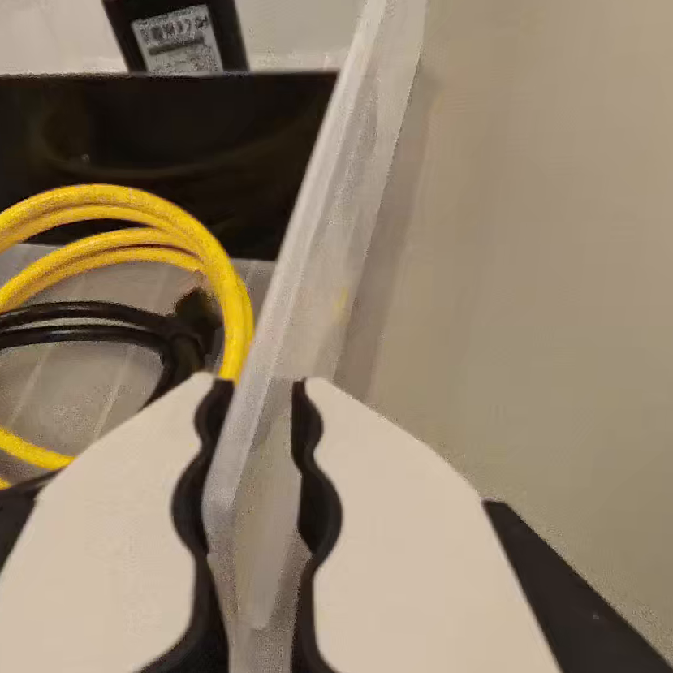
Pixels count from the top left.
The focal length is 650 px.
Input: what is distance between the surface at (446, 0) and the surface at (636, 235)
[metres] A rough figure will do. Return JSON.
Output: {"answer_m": 0.17}
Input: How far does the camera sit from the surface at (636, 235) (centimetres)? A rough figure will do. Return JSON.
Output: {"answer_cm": 25}
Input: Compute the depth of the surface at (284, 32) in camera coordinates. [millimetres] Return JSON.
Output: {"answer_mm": 327}
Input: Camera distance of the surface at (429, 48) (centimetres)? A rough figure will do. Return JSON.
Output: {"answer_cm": 33}
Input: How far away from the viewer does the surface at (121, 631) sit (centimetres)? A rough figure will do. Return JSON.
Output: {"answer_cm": 7}
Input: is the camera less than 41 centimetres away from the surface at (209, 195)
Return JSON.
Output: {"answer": true}
